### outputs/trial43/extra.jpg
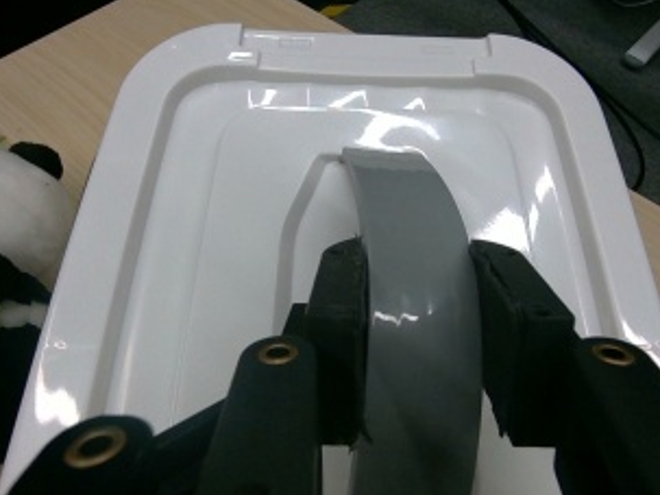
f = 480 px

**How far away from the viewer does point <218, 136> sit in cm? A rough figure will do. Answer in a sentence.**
Seen from the camera, point <218, 136> lies at a depth of 21cm.

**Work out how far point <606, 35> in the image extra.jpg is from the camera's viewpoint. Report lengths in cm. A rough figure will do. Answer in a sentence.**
The estimated depth of point <606, 35> in the image extra.jpg from the camera is 149cm.

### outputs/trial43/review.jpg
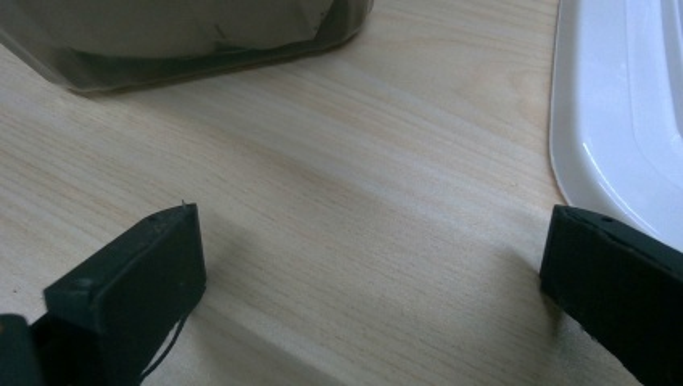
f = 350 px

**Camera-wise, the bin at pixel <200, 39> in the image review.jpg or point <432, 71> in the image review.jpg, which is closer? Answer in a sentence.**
Of the bin at pixel <200, 39> in the image review.jpg and point <432, 71> in the image review.jpg, nearest the camera position is the bin at pixel <200, 39> in the image review.jpg.

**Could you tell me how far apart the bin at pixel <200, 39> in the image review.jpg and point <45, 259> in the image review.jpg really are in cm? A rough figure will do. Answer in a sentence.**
Taking depth into account, the bin at pixel <200, 39> in the image review.jpg and point <45, 259> in the image review.jpg are 8cm apart.

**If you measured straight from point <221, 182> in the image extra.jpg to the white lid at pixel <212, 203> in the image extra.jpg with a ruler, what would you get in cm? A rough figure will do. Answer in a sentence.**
Measured point to point, point <221, 182> in the image extra.jpg and the white lid at pixel <212, 203> in the image extra.jpg are 1cm apart.

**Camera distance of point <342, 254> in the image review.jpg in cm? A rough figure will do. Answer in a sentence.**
The estimated depth of point <342, 254> in the image review.jpg from the camera is 10cm.

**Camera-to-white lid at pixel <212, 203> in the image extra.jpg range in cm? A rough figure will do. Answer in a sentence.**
Measured from the camera, the white lid at pixel <212, 203> in the image extra.jpg is 20cm away.

